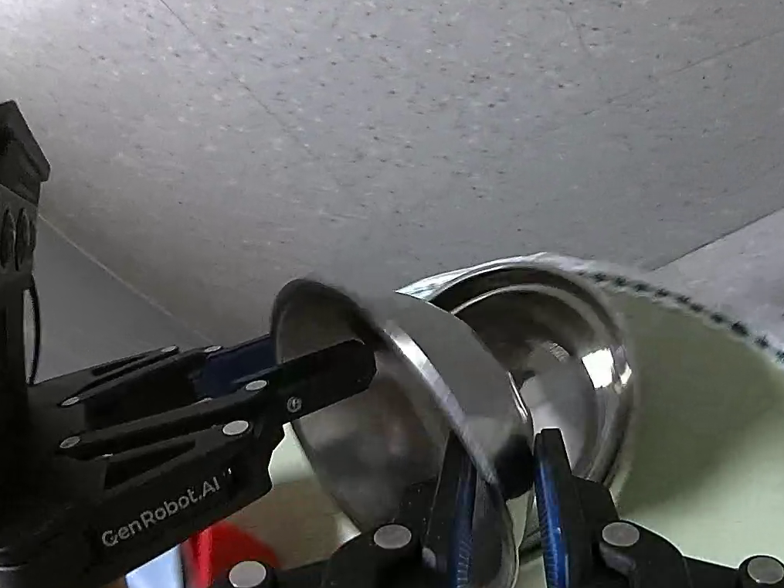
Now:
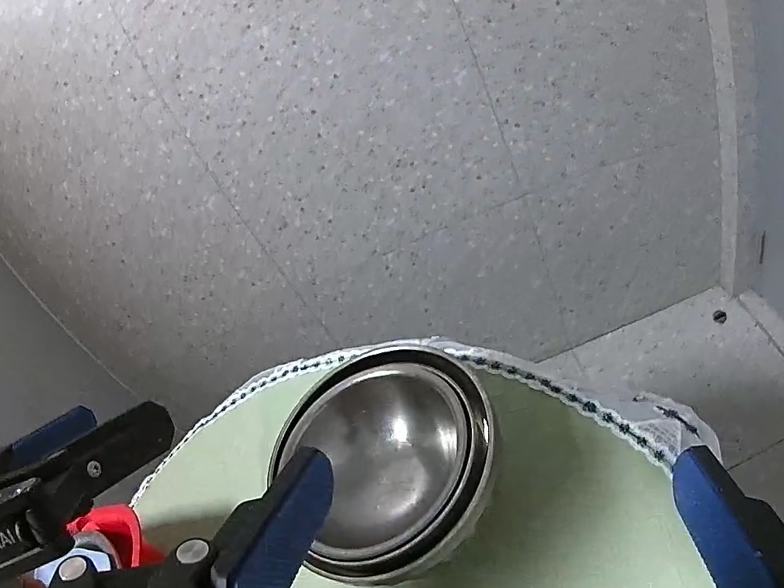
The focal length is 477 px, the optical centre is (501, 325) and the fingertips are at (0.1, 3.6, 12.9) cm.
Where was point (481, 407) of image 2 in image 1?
[614, 331]
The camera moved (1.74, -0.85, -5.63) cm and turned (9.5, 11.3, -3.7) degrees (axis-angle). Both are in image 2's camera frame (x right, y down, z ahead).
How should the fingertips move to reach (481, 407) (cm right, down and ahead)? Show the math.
Same point in image 1: (614, 331)
Lens distortion: small
Corrected for the turn = (614, 331) rotated by (-9.5, -11.3, 3.7) degrees = (516, 414)
Parallax in x = 516 - 481 = 35 px
Pixels from centre = 516 - 501 = 15 px
Depth = (focal length * move right - pixels from centre * move ahead) / parallax = (477 * 1.74 - 15 * (-5.63)) / 35 = (829.98 - (-84.45)) / 35 = 914.43 / 35 = 26.1 cm
Right of the camera = (x - centre x) * depth / focal length = (481 - 501) * 26.1 / 477 = -1.1 cm
Down from the camera = (y - centre y) * depth / focal length = (407 - 325) * 26.1 / 477 = 4.5 cm
From the fingertips = (right, down, depth) - fingertips = (-1.1, 4.5, 26.1) - (0.1, 3.6, 12.9) = (-1.2, 0.9, 13.2) cm
Between the fingers? no
